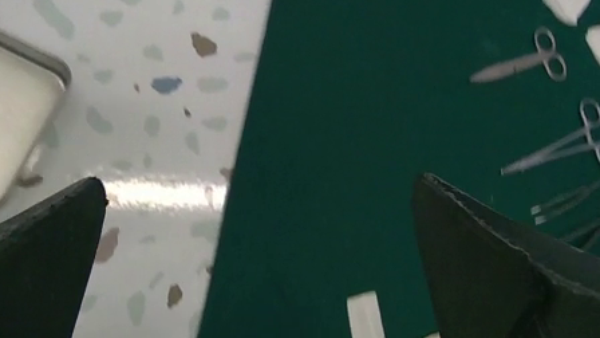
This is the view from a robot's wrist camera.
Right now, the scissors at pixel 544,54 is 0.437 metres from the gripper tips.
Measured left/right from the fingertips, the strip at pixel 363,306 sits 0.059 metres right.
Depth-wise, along the approach, the strip at pixel 363,306 lies in front of the fingers by 0.044 metres.
